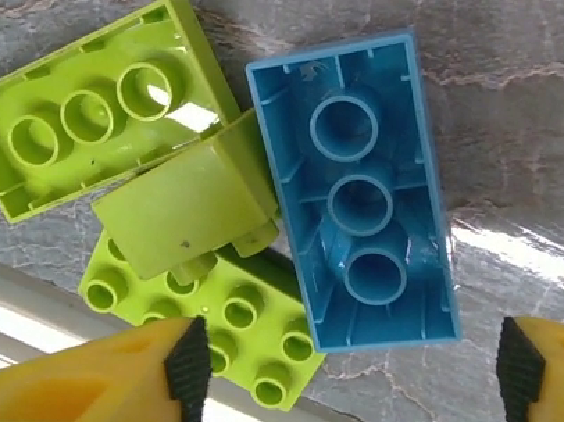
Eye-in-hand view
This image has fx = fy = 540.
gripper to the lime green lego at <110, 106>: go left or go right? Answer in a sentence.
Aligning the TCP with the lime green lego at <110, 106> requires a shift to the left.

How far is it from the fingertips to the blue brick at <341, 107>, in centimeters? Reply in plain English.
Straight-line range from the fingertips to the blue brick at <341, 107>: 4.4 centimeters.

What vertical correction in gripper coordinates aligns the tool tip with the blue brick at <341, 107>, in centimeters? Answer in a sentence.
For the arm to point straight at the blue brick at <341, 107>, its up/down shift in the tool frame is 3.0 centimeters up.

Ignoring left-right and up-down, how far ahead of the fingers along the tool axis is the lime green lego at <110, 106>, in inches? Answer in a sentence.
The forward distance from the fingertips along the approach axis to the lime green lego at <110, 106> is 1.7 inches.

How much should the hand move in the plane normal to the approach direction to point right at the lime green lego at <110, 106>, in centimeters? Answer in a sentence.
The alignment correction needed for the lime green lego at <110, 106> in the tool frame is 5.4 centimeters left and 2.6 centimeters up.

